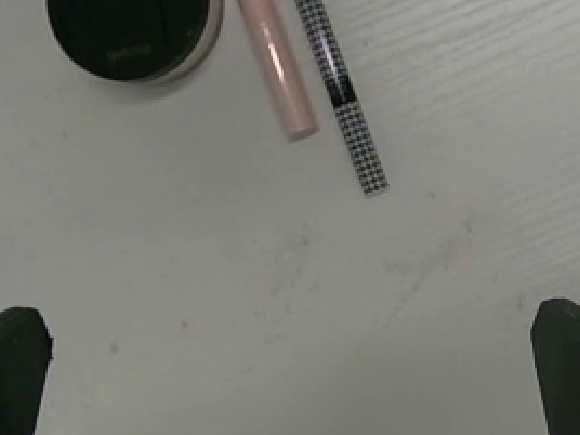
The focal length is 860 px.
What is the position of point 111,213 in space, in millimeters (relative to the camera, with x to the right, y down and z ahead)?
(-73, -2, 352)

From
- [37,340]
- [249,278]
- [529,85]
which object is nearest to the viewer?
[37,340]

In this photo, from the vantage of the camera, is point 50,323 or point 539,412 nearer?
point 539,412

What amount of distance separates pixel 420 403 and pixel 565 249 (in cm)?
8.1

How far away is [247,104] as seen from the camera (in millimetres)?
335

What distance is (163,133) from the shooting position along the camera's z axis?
0.344 m

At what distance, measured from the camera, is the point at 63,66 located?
1.151 feet

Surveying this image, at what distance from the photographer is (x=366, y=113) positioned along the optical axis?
32.5 cm

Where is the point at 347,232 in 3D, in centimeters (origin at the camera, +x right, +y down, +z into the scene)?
(2.2, 0.6, 33.1)

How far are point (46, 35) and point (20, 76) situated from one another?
2.0 cm

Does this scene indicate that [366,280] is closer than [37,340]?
No

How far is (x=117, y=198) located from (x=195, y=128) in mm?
44

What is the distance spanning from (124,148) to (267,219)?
66 mm

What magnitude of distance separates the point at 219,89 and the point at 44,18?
0.080m

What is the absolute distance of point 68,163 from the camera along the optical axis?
354 millimetres

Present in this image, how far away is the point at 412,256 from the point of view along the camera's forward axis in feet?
1.068

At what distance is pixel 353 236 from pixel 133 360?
4.16 inches

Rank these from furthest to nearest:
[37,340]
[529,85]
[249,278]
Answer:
[249,278]
[529,85]
[37,340]

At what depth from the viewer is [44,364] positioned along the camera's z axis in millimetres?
152

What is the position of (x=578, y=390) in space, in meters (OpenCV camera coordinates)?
(0.042, 0.025, 0.124)

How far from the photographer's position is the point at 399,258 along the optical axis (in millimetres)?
327

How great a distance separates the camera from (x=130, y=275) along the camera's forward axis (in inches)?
13.86
